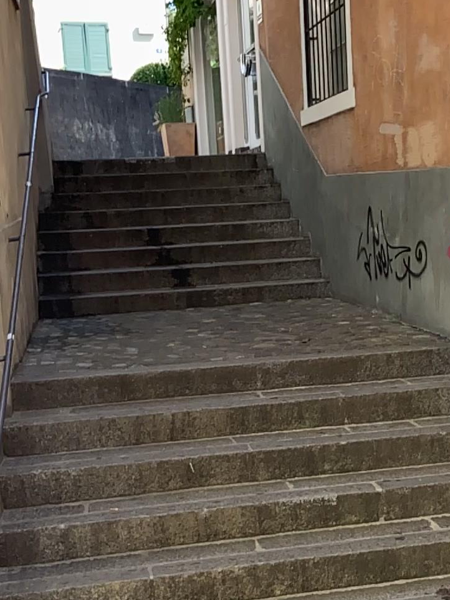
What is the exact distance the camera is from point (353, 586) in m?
4.14

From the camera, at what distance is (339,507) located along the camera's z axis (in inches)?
179

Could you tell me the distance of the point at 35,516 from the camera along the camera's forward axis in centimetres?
445

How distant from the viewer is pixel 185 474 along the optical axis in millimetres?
4701
